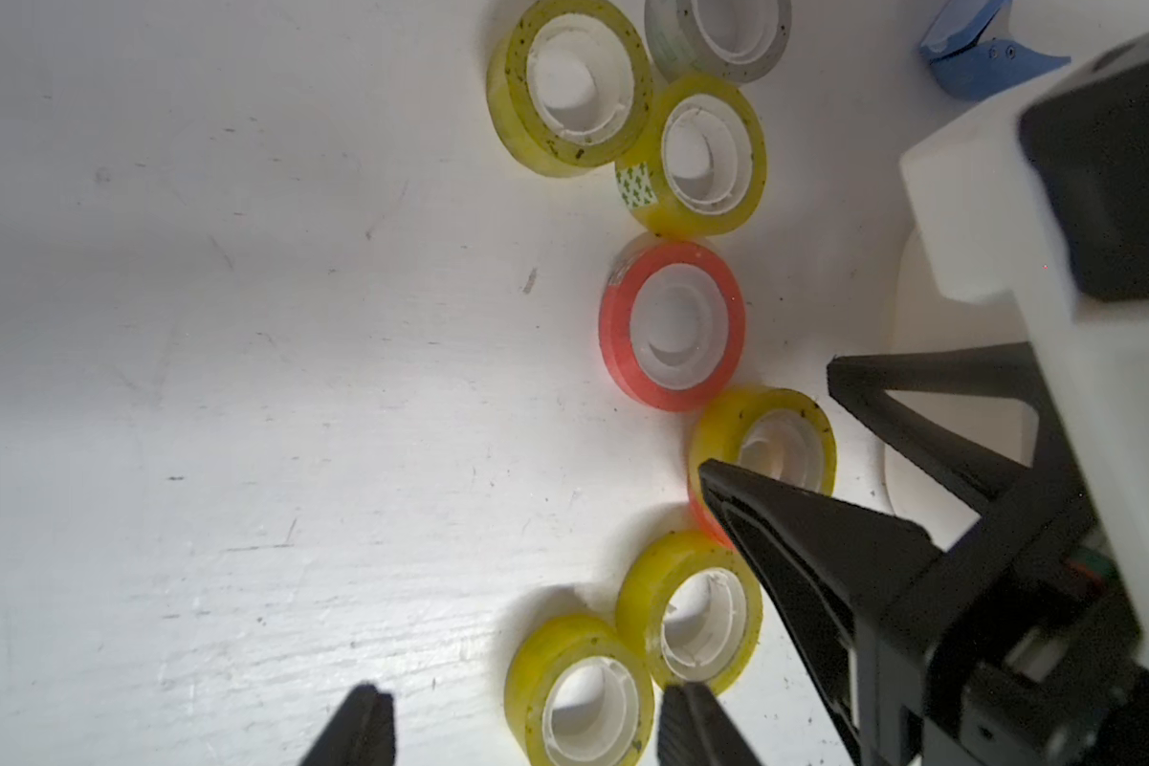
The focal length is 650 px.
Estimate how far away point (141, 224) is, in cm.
16.3
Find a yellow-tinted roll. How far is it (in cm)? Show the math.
Pixel: (584, 741)
Edges: (516, 739), (644, 668)
Apparent size = √((644 - 516)² + (739 - 668)²) = 146 px
Real size ≈ 4.4 cm
Depth = focal length · real size / apparent size = 650 · 4.4 / 146 = 19.6 cm
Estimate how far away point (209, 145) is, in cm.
16.8
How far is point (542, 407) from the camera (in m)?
0.207
